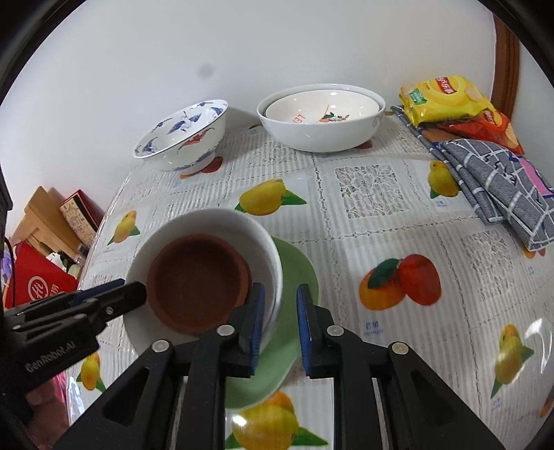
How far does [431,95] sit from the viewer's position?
241mm

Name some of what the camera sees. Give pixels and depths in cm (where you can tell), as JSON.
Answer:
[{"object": "blue-patterned bowl", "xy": [180, 135], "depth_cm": 35.9}, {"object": "white bowl", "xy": [208, 222], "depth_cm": 15.2}, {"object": "green plate", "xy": [298, 267], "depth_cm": 15.0}, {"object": "brown bowl", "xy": [197, 280], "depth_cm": 13.3}, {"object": "grey checked cloth", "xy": [495, 180]}]

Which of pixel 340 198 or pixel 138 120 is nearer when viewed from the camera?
pixel 340 198

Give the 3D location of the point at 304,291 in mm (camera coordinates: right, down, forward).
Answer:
(12, 28, 105)

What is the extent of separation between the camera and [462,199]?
0.20m

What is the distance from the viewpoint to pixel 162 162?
0.864 ft

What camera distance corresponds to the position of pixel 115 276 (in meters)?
0.23

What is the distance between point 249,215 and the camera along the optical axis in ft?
0.79

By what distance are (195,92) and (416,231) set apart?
1.449 ft

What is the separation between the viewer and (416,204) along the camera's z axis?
8.31 inches

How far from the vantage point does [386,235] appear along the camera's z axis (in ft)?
0.65

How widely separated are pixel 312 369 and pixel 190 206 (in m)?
0.27

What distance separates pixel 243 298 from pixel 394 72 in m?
0.48

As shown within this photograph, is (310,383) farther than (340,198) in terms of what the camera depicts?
No

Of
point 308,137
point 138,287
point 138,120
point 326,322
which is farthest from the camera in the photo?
point 138,120

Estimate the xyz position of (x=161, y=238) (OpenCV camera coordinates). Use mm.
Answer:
(-90, 2, 142)

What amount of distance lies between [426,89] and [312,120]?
231 mm

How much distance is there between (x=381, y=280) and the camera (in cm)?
17.3
